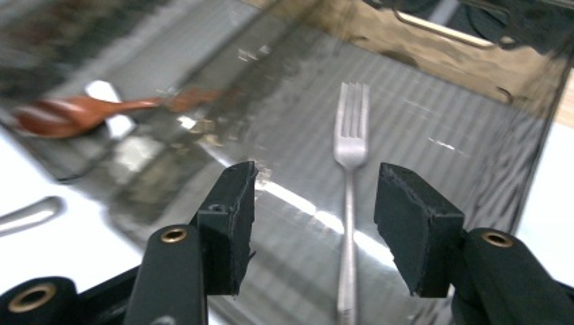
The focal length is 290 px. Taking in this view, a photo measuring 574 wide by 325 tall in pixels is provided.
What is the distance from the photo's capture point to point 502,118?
0.23 m

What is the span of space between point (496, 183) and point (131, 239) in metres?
0.23

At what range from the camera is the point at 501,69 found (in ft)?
0.76

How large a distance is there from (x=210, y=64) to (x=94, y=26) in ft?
0.59

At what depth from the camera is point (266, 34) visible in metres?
0.21

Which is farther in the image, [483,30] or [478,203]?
[483,30]

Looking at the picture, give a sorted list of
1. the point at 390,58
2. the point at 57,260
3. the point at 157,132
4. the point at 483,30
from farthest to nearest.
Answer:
the point at 390,58, the point at 483,30, the point at 57,260, the point at 157,132

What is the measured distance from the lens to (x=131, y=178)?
6.74 inches

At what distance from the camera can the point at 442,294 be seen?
2.92 inches

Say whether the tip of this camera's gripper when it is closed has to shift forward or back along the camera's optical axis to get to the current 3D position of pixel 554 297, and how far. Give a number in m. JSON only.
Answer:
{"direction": "back", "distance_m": 0.062}

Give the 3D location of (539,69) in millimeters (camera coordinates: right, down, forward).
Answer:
(184, -68, 212)

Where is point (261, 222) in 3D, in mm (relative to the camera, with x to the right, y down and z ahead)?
(-17, 41, 204)

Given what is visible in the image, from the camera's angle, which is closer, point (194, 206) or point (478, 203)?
point (478, 203)

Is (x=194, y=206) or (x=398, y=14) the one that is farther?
(x=398, y=14)

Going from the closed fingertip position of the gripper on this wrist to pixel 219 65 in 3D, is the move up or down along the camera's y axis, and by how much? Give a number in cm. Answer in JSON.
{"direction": "up", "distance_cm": 7.0}

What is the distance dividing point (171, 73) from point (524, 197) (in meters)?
0.28

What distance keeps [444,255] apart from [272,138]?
175 mm

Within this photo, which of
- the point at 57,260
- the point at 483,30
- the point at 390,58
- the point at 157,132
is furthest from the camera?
the point at 390,58

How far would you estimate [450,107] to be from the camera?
0.789 feet

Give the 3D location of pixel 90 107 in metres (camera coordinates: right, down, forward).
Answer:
(-0.164, -0.047, 0.244)

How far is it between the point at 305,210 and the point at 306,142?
5.5 centimetres

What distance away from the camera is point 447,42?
0.24m

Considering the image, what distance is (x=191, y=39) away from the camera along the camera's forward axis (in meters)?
0.30

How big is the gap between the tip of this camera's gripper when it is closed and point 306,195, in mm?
100

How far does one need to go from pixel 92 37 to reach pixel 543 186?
1.274ft

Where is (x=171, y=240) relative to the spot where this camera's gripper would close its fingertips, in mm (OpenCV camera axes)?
(-35, 9, -45)

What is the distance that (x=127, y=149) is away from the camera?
0.16 meters
